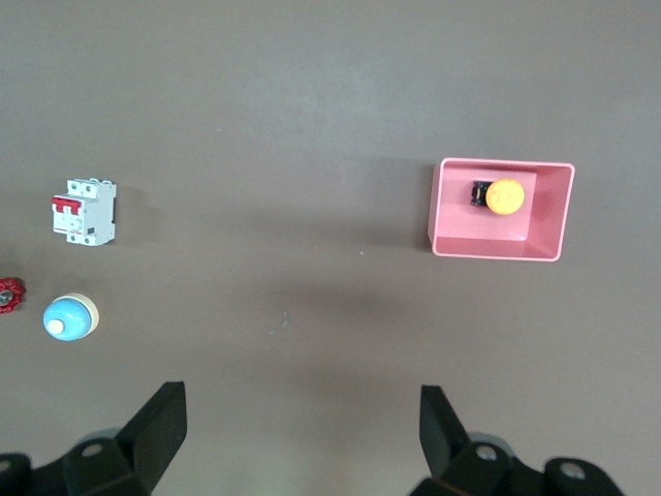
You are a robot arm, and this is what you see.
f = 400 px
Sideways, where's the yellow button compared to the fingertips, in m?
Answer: 0.198 meters to the right
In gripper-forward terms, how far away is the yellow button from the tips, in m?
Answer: 0.269 meters
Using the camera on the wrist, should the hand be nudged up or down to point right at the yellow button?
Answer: up
